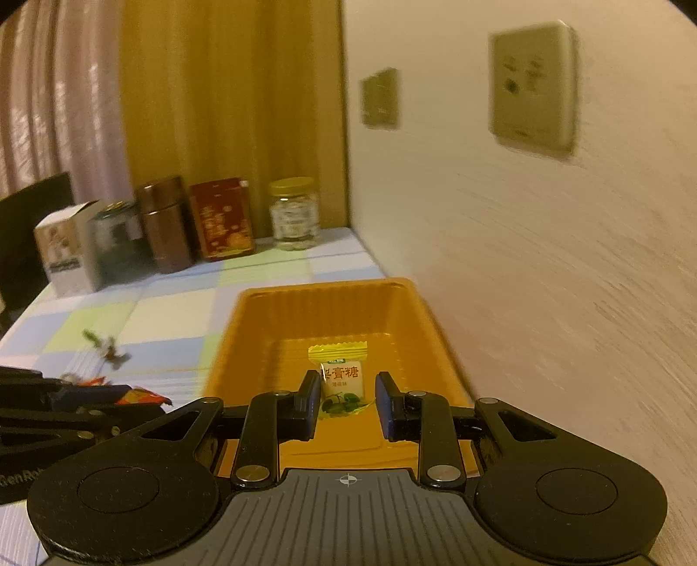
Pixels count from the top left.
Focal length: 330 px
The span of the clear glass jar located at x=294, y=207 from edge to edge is 4 inches.
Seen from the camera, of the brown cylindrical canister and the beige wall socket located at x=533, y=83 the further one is the brown cylindrical canister.
